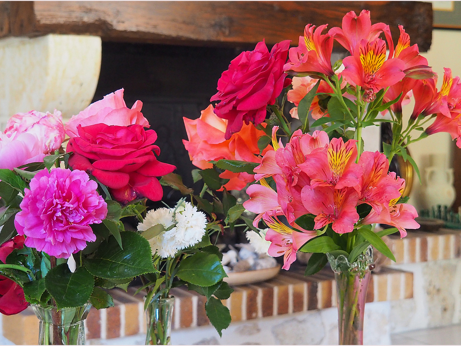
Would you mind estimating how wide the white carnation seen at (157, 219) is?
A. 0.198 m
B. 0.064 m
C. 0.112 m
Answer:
B.
